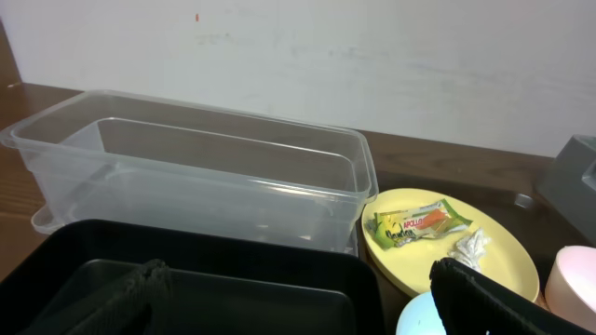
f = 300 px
**To get the white tissue out of the picture by the longest sideways route, do I slide it left or right?
Options: left | right**
left

**From the wrist camera's view, if the gripper slides right, is it moving toward or away from the white tissue?
Options: away from | toward**
toward

